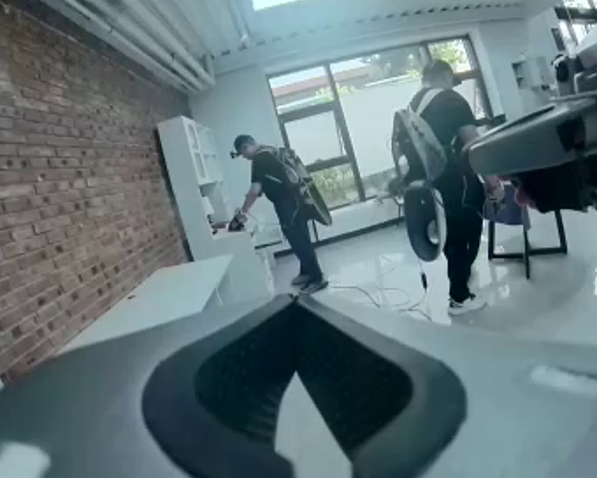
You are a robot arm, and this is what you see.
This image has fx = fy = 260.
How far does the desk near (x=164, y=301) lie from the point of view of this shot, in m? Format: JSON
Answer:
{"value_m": 1.300}
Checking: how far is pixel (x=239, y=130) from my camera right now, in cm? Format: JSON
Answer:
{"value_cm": 308.9}
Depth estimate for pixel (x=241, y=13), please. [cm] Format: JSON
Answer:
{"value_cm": 180.7}
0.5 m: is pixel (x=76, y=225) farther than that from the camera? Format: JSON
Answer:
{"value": true}
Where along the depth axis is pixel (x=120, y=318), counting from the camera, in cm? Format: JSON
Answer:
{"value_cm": 116.4}
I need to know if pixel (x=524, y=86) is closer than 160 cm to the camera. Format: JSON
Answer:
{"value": false}
